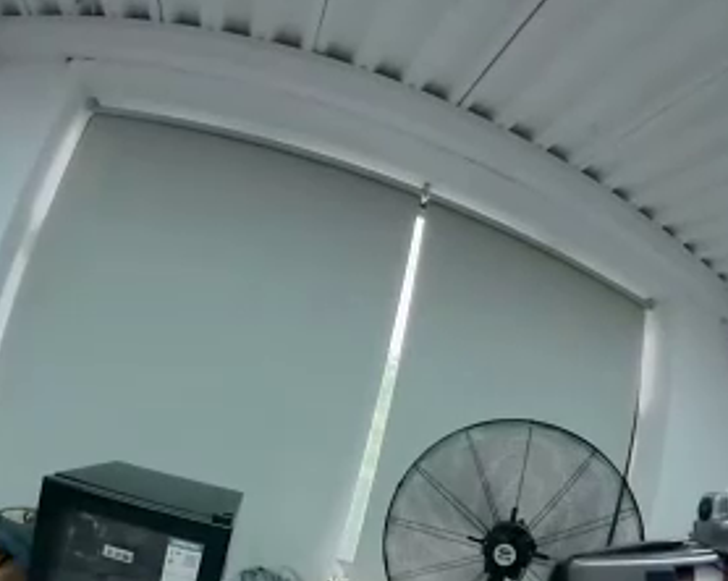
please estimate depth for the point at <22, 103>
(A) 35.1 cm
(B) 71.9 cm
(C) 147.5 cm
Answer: C
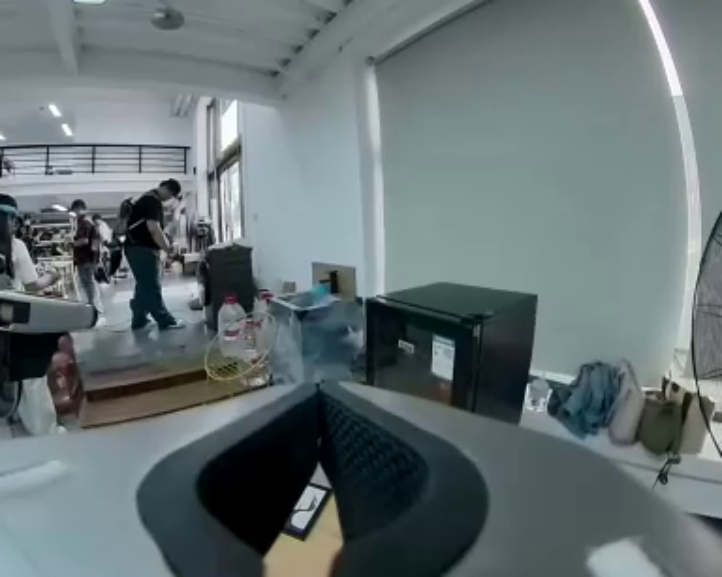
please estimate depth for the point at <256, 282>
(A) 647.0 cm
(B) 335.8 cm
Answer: B
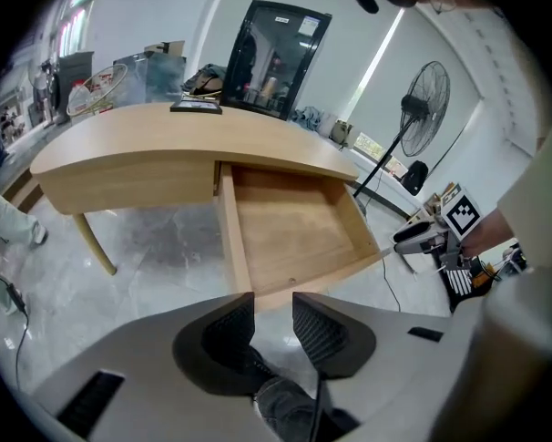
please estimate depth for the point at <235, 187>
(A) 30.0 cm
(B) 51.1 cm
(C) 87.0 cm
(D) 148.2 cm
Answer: A
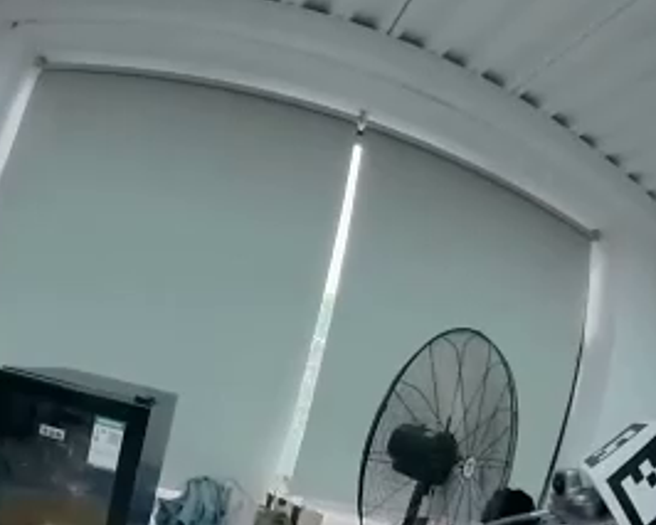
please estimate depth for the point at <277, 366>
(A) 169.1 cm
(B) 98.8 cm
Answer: A
